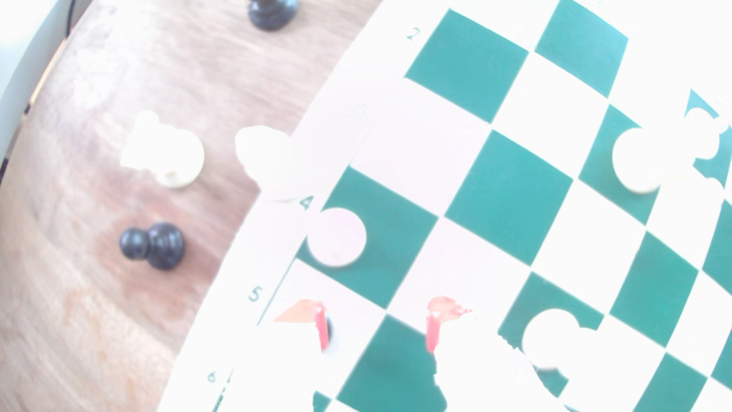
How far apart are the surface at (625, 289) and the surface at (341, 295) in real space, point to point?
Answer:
4.1 inches.
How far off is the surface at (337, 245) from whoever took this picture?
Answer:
6.0 inches.
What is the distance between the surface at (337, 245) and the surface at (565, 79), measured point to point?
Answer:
4.1 inches.
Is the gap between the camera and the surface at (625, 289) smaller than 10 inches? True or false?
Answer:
True.
